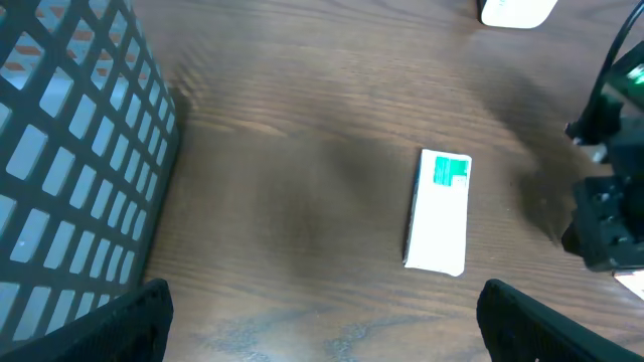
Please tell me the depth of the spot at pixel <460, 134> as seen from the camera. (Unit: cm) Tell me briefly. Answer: Estimated at 38.2 centimeters.
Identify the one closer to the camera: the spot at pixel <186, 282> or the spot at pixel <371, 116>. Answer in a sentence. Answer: Pretty sure it's the spot at pixel <186, 282>.
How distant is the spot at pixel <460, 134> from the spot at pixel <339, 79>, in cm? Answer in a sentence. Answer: It's about 16.0 centimeters.
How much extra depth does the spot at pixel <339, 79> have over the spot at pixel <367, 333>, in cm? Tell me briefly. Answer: By about 11.2 centimeters.
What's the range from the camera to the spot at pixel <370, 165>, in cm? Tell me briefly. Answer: 36.3 centimeters from the camera.
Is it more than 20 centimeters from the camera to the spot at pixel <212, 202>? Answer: yes
